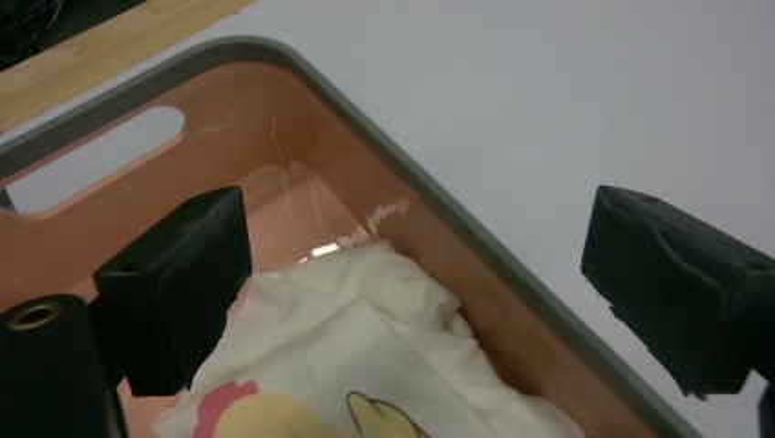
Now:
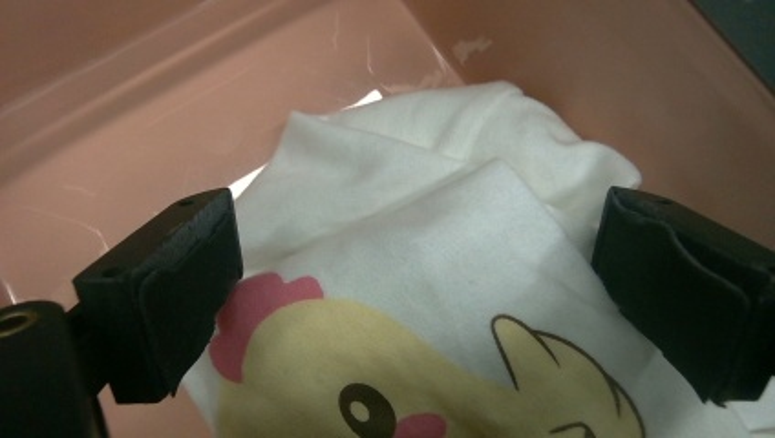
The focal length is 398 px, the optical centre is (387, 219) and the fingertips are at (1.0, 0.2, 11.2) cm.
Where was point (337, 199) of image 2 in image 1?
[275, 330]
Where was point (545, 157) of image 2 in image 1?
[396, 292]
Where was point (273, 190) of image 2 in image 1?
[239, 327]
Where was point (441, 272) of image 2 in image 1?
[321, 369]
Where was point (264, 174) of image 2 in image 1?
[235, 316]
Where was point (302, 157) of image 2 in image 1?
[258, 304]
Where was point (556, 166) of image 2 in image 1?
[404, 297]
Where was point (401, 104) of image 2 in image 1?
[318, 263]
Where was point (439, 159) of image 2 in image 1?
[334, 299]
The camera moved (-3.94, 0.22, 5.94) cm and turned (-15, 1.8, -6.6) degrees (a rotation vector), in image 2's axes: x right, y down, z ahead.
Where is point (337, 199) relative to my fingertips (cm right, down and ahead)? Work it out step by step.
Match in image 1: (275, 330)
Lens distortion: small
Corrected for the turn = (275, 330) rotated by (15, -1.8, 6.6) degrees = (259, 210)
Shift in x = 259 - 337 = -78 px
Pixels from centre = 259 - 387 = -128 px
Depth = (focal length × move right - pixels from centre × move ahead) / shift = (398 × (-3.94) - (-128) × 5.94) / (-78) = (-1568.12 - (-760.32)) / (-78) = -807.8 / (-78) = 10.4 cm
Right of the camera = (x - centre x) × depth / focal length = (337 - 387) × 10.4 / 398 = -1.3 cm
Down from the camera = (y - centre y) × depth / focal length = (199 - 219) × 10.4 / 398 = -0.5 cm
Offset = (right, down, depth) - fingertips = (-1.3, -0.5, 10.4) - (1.0, 0.2, 11.2) = (-2.3, -0.7, -0.8) cm
Between the fingers? maybe
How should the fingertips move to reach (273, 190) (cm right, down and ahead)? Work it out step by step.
Match in image 1: (239, 327)
Lens distortion: small
Corrected for the turn = (239, 327) rotated by (15, -1.8, 6.6) degrees = (224, 203)
Shift in x = 224 - 273 = -49 px
Pixels from centre = 224 - 387 = -163 px
Depth = (focal length × move right - pixels from centre × move ahead) / shift = (398 × (-3.94) - (-163) × 5.94) / (-49) = (-1568.12 - (-968.22)) / (-49) = -599.9 / (-49) = 12.2 cm
Right of the camera = (x - centre x) × depth / focal length = (273 - 387) × 12.2 / 398 = -3.5 cm
Down from the camera = (y - centre y) × depth / focal length = (190 - 219) × 12.2 / 398 = -0.9 cm
Offset = (right, down, depth) - fingertips = (-3.5, -0.9, 12.2) - (1.0, 0.2, 11.2) = (-4.5, -1.1, 1.0) cm
Between the fingers? maybe
